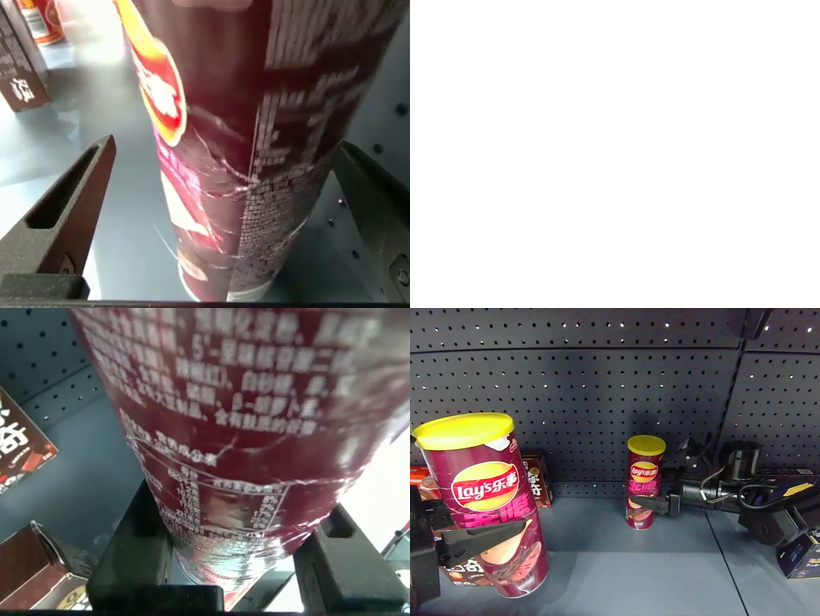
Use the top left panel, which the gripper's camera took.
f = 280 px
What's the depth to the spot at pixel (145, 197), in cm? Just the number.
24
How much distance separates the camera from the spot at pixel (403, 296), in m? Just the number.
0.08
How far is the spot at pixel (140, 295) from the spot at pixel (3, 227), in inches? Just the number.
5
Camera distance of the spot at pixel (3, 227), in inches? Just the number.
9
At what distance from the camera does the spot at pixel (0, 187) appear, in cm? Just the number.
25
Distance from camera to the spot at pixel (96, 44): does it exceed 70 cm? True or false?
False
